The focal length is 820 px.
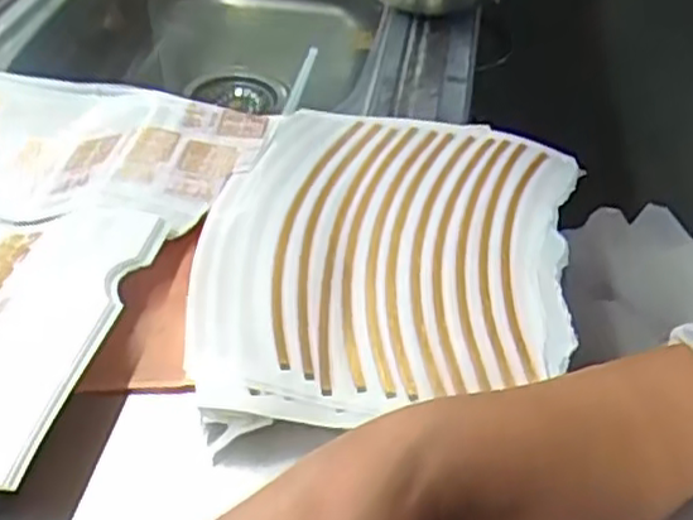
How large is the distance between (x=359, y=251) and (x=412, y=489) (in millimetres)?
247

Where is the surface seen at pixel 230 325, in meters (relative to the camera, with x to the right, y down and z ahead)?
(-0.060, 0.033, 0.422)

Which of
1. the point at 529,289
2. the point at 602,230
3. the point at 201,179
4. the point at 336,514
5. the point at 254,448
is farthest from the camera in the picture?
the point at 602,230

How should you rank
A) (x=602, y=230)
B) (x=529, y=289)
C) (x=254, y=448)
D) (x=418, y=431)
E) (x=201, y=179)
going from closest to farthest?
(x=418, y=431) < (x=254, y=448) < (x=529, y=289) < (x=201, y=179) < (x=602, y=230)

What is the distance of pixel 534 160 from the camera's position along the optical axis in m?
0.542

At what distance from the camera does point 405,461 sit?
0.250 metres

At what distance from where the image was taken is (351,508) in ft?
0.770

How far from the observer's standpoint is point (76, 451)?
1.281 ft

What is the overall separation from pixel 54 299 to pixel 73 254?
3.7 centimetres

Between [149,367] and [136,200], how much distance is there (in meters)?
0.124

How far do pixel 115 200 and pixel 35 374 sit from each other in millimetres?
136

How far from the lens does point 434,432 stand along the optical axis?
0.871 feet

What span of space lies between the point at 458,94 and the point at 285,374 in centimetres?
31.6

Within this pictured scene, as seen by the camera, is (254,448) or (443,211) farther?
(443,211)

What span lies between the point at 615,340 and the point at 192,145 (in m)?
0.692

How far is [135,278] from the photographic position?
17.32 inches

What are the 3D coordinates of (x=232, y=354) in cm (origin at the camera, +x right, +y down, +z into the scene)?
(-5.6, 4.7, 40.9)

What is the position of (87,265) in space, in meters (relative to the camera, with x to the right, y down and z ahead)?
(-0.139, 0.003, 0.445)

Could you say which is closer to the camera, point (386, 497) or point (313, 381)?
point (386, 497)

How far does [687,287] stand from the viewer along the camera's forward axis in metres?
1.089

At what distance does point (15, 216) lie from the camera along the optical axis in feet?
1.713

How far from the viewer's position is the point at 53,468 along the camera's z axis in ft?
1.239

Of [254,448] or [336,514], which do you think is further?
[254,448]
